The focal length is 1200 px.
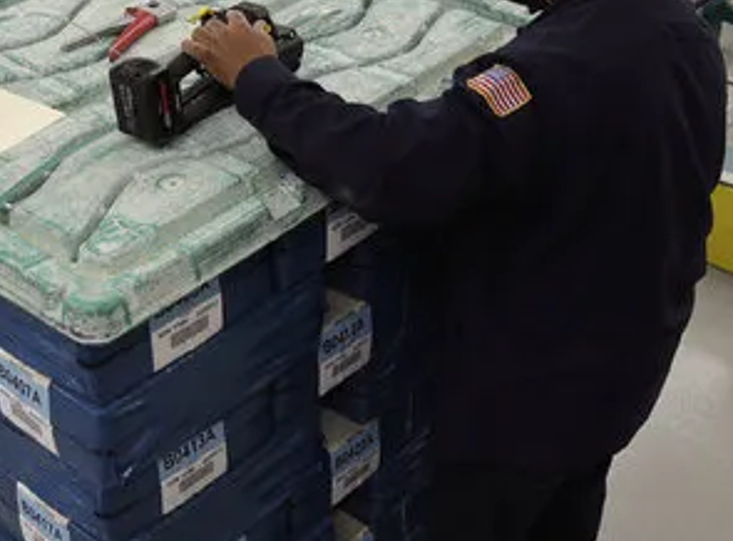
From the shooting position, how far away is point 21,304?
71.3 inches

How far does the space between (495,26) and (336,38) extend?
1.15 ft

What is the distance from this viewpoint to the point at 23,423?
2003mm

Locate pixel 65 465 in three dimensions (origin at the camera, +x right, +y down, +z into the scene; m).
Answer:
(-0.49, 0.32, 1.99)

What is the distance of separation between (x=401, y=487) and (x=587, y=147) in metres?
1.08

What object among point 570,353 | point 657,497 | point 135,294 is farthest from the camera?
point 657,497

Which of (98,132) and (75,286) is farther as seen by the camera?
(98,132)

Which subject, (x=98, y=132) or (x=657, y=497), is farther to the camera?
(x=657, y=497)

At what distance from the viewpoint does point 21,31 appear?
2.46m

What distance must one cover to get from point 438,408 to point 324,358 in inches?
9.7

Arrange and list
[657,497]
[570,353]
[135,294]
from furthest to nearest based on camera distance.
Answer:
[657,497]
[570,353]
[135,294]

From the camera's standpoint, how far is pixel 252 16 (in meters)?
2.21

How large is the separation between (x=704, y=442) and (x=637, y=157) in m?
1.89

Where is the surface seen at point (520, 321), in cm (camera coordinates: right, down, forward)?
(27, 9, 211)

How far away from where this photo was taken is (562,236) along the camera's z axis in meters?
2.01

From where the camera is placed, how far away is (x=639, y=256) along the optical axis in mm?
2046

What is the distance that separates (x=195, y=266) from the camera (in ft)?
6.06

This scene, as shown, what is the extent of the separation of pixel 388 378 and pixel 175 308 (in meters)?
0.68

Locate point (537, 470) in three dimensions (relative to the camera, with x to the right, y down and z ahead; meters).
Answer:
(0.32, 0.38, 2.25)

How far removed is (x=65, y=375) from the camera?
1.87 m

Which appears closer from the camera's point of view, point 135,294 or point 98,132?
point 135,294

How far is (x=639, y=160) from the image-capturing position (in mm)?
1942

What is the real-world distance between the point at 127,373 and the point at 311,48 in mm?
882
